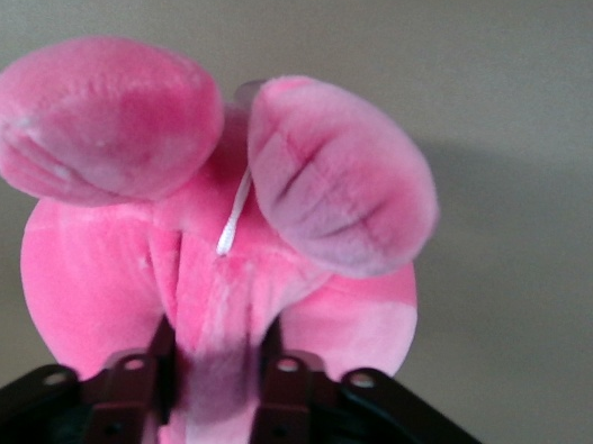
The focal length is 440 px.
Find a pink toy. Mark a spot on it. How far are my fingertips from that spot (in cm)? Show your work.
Where the fingertips would meet: pixel (225, 334), depth ≈ 16.4 cm
Pink toy: pixel (195, 208), depth ≈ 14.5 cm
Ahead = object depth - fingertip depth = 14.5 - 16.4 = -1.9 cm
Right of the fingertips ≈ -0.9 cm
Down from the fingertips ≈ -4.9 cm
Straight-line distance = √(ahead² + right² + down²) = √((-1.9)² + (-0.9)² + (-4.9)²) = 5.3 cm
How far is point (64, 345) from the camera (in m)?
0.171
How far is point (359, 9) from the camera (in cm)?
24.2
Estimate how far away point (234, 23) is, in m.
0.245
